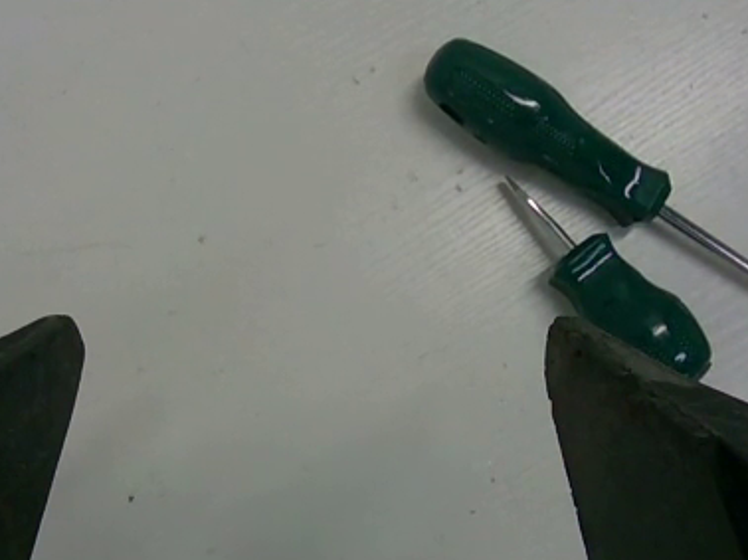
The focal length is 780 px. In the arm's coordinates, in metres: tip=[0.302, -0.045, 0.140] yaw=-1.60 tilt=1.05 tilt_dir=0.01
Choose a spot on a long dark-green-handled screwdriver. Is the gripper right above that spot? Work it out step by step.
Long dark-green-handled screwdriver: pixel (547, 133)
Where the gripper would land: (349, 355)
Offset right in the image ~ 0.071 m
Offset up in the image ~ 0.075 m
Image right, in the arm's axes = (cos(yaw), sin(yaw)) = (cos(-1.60), sin(-1.60)) = (-0.029, -1.000)
Image up, in the arm's axes = (-sin(yaw), cos(yaw)) = (1.000, -0.029)
Move = offset right * image right + offset up * image up = 0.071 * (-0.029, -1.000) + 0.075 * (1.000, -0.029) = (0.073, -0.073) m
Target = tip + move = (0.302, -0.045) + (0.073, -0.073) = (0.375, -0.118) m
Length of the move = sqrt(0.073**2 + (-0.073)**2) = 0.103 m
Lined up (within 0.02 m)? 0.103 >= 0.02, so no
